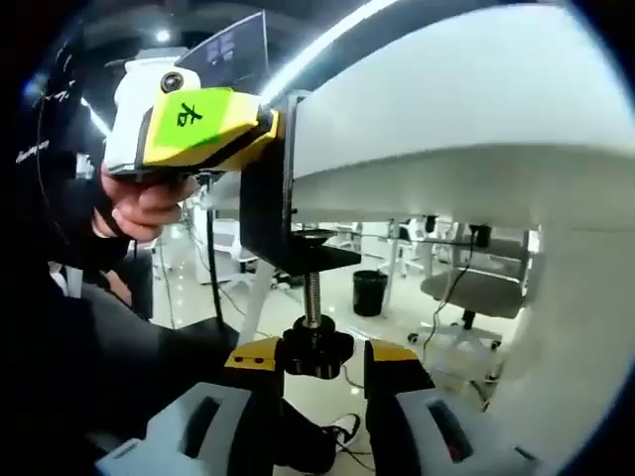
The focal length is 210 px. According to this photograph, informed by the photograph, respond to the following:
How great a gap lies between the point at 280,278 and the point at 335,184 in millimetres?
1835

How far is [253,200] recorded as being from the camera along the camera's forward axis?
0.244 feet

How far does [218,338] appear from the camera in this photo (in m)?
0.82

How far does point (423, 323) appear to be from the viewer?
1.17 metres

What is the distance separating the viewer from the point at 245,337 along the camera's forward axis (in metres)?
0.69

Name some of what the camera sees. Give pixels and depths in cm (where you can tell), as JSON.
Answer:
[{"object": "black clamp fixture", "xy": [263, 208], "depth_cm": 6.6}, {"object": "office chair", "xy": [476, 293]}, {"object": "black screw knob", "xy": [317, 345], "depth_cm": 8.9}, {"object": "black waste bin", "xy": [369, 291], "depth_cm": 130.2}, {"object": "white desk", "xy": [447, 150], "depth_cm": 2.3}]

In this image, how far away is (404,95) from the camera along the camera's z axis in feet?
0.08

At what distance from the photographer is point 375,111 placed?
0.03m

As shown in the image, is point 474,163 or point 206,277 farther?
point 206,277

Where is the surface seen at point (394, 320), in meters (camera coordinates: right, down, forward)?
(0.440, 0.532, 1.236)

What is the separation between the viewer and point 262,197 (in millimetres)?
66

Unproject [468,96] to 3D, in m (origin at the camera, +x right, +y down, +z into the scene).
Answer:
(0.019, -0.019, 0.018)

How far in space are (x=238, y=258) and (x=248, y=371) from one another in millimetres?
1463

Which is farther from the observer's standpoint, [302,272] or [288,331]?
[288,331]

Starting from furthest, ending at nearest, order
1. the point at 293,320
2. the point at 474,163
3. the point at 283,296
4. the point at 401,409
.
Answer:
the point at 283,296 → the point at 293,320 → the point at 401,409 → the point at 474,163

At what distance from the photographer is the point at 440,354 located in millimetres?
837

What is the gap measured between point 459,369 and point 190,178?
1.13 metres

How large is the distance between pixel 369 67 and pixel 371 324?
1.33 meters
